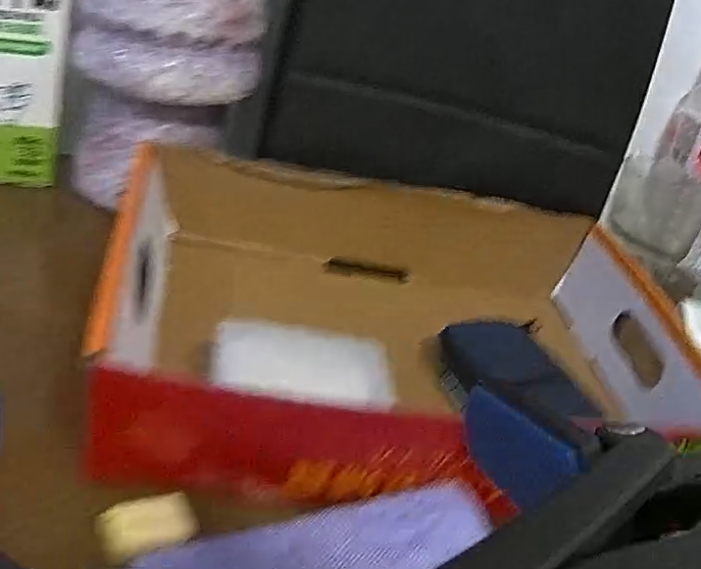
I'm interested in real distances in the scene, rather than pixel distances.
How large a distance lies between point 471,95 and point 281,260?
0.573 ft

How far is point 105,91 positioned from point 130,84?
0.044 meters

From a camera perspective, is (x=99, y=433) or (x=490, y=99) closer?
(x=99, y=433)

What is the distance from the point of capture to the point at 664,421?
0.411 meters

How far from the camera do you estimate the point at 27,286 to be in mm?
406

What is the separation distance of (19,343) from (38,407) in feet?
0.166

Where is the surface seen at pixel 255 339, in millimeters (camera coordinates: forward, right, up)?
(354, -46, -27)

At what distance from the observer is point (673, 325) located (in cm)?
42.6

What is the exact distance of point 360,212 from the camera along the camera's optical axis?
0.501 meters

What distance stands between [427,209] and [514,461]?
0.390m

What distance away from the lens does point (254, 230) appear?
0.498 metres

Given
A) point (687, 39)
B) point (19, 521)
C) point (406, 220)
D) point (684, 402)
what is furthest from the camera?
point (687, 39)

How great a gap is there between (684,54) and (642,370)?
0.326 m

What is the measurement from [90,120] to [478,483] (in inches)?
14.13

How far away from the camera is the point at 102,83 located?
17.40 inches

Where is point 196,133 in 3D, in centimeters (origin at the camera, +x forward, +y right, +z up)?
(48.4, -10.4, 10.3)

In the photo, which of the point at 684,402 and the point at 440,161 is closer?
the point at 684,402

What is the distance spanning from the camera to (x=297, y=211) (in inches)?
19.42

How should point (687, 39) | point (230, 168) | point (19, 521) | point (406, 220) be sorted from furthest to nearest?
1. point (687, 39)
2. point (406, 220)
3. point (230, 168)
4. point (19, 521)

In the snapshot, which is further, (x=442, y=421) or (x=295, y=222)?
(x=295, y=222)

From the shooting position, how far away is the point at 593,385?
477 mm

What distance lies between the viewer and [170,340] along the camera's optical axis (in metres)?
0.403

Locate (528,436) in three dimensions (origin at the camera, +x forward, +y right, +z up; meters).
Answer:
(0.120, 0.031, -0.026)
